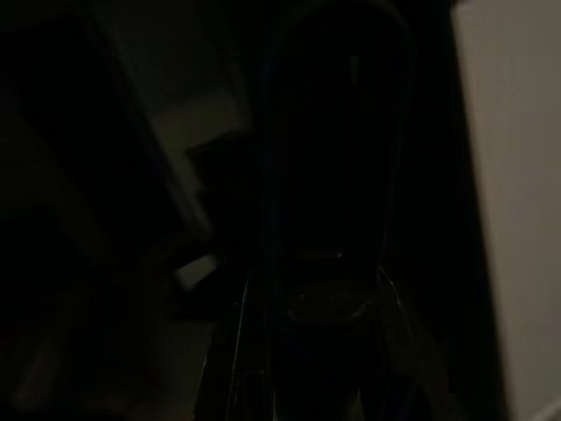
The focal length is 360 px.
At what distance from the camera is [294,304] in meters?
0.071

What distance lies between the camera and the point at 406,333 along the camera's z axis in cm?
7.0

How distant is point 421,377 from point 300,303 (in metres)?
0.027

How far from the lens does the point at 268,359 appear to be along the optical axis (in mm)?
65

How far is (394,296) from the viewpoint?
0.071 m

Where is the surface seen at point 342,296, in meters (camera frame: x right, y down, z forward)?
(0.013, 0.018, 0.072)

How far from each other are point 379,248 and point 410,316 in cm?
1.5

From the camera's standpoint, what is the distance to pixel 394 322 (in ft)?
0.236

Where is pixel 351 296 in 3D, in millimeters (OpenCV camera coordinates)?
(15, 18, 72)

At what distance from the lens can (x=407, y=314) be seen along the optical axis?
69mm

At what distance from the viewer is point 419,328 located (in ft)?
0.221

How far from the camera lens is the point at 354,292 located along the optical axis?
0.072 meters

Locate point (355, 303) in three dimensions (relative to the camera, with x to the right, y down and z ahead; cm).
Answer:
(1.5, 2.0, 7.2)

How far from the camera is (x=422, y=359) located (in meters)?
0.068
